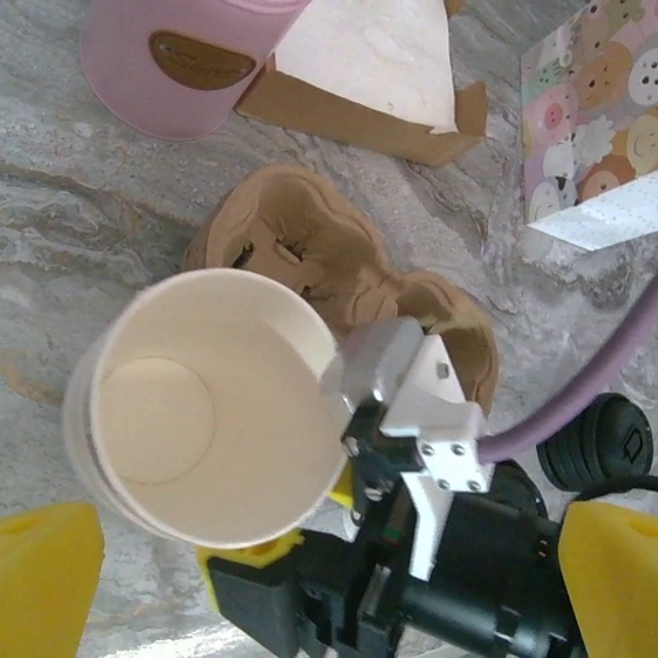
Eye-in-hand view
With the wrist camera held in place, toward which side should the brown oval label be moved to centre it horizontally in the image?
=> right
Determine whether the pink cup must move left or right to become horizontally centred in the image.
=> right
